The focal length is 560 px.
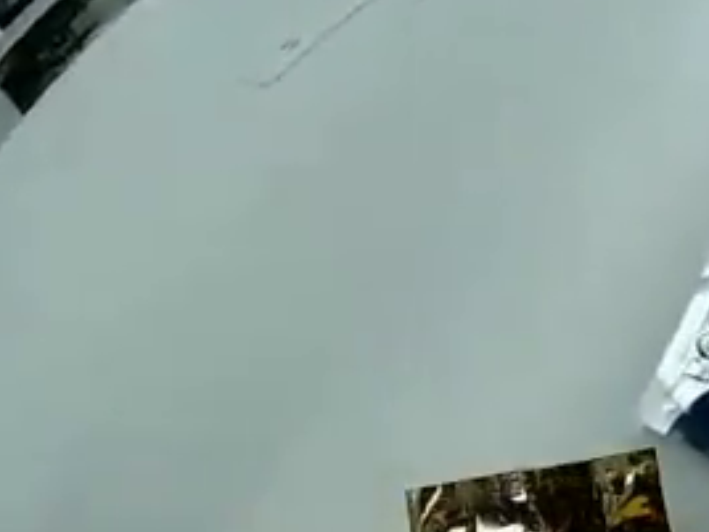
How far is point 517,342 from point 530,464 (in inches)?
2.01

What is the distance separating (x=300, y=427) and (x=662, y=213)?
188 millimetres

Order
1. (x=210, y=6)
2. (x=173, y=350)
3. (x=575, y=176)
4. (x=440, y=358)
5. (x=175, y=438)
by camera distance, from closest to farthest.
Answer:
(x=440, y=358), (x=575, y=176), (x=175, y=438), (x=173, y=350), (x=210, y=6)

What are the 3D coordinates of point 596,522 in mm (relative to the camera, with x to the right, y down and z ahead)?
(50, 56, 104)

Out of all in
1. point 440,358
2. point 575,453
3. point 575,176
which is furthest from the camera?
point 575,176

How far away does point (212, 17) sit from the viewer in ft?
1.915

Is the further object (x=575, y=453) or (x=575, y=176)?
(x=575, y=176)

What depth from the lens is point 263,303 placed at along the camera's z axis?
29.3 centimetres

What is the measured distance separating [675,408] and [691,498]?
0.111ft

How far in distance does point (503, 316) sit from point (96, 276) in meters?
0.310

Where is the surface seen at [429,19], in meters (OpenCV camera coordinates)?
(0.043, -0.181, 0.384)

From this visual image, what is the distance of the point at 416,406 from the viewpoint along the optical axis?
0.223 meters

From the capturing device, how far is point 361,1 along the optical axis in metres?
0.446

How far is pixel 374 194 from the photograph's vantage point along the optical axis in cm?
30.0

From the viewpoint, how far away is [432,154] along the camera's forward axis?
29.8 cm

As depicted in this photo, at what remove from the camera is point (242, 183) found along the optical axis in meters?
0.360

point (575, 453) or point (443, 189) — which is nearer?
point (575, 453)

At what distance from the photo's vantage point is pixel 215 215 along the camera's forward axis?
0.355 metres

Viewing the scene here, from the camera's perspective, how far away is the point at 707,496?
0.497 feet

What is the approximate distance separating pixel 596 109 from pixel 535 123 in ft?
0.109

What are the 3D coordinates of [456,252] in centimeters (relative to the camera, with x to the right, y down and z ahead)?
(4.7, -0.6, 25.5)

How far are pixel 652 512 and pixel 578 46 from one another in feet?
0.942

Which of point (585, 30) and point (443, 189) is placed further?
point (585, 30)
